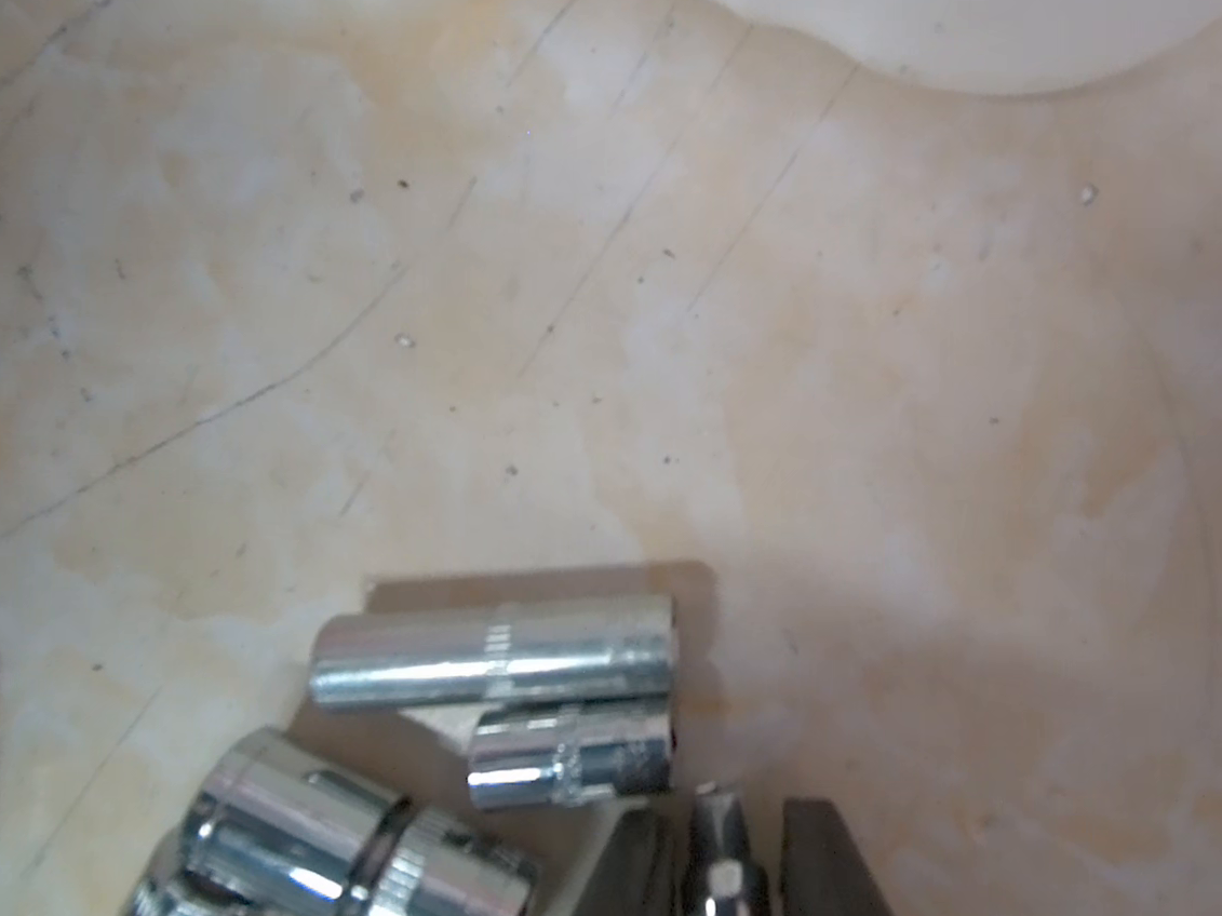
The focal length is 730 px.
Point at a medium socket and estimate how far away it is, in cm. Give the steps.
Location: (535, 652)
Edges: (311, 664), (676, 644)
Size in the image = √((676 - 311)² + (664 - 644)²) = 366 px
True size ≈ 4.8 cm
Distance from the camera = focal length · true size / size in the image = 730 · 4.8 / 366 = 9.6 cm
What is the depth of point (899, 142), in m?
0.102
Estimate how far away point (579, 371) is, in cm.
10.3
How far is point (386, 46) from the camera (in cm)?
10.5
